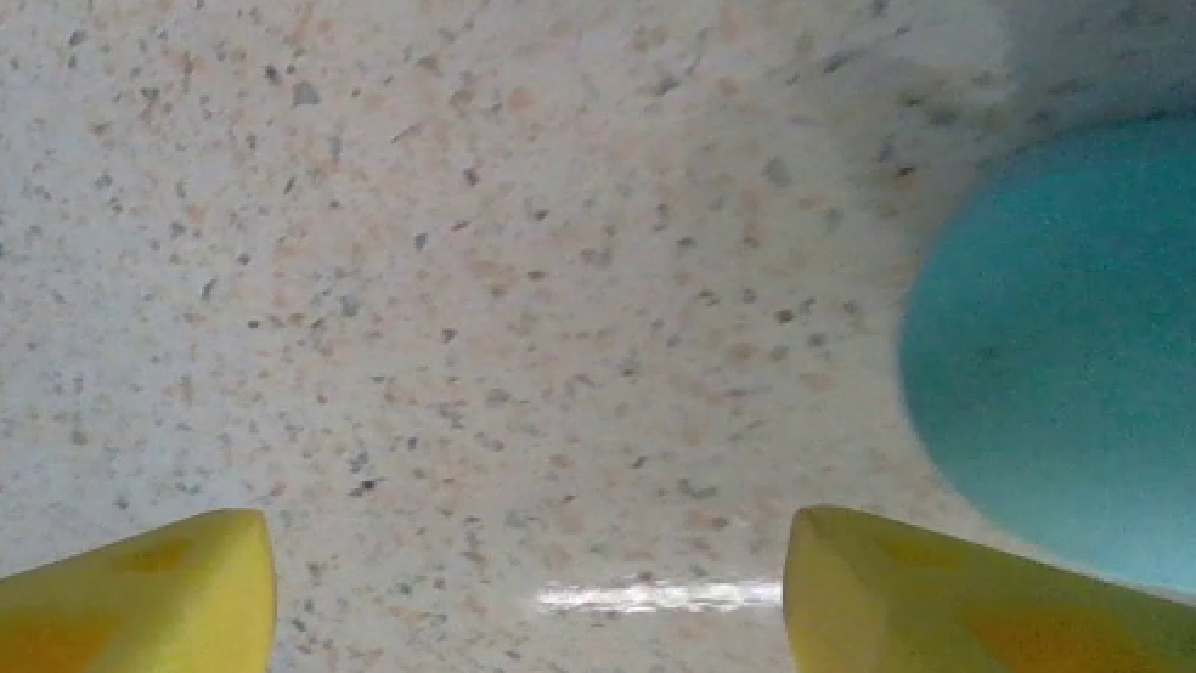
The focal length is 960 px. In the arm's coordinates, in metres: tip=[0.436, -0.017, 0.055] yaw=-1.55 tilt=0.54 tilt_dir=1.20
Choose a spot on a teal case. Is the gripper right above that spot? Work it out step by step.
Teal case: at (1109, 351)
Going straight down, the gripper lands at: (685, 382)
Offset right in the picture ~ 0.046 m
Offset up in the picture ~ 0.023 m
Picture right, in the arm's axes = (cos(yaw), sin(yaw)) = (cos(-1.55), sin(-1.55)) = (0.021, -1.000)
Picture up, in the arm's axes = (-sin(yaw), cos(yaw)) = (1.000, 0.021)
Move = offset right * picture right + offset up * picture up = 0.046 * (0.021, -1.000) + 0.023 * (1.000, 0.021) = (0.024, -0.046) m
Goal = tip + move = (0.436, -0.017) + (0.024, -0.046) = (0.460, -0.063) m
Length of the move = sqrt(0.024**2 + (-0.046)**2) = 0.052 m
Lined up (within 0.02 m)? 0.052 >= 0.02, so no
